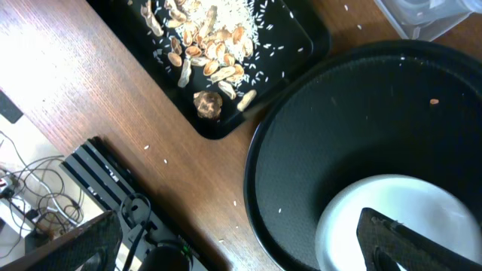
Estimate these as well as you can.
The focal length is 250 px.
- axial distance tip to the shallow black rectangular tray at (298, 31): 25.8 centimetres
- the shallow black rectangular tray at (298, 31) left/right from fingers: 7.1 centimetres to the right
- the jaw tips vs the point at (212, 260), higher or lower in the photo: higher
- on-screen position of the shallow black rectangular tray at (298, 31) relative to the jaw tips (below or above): above
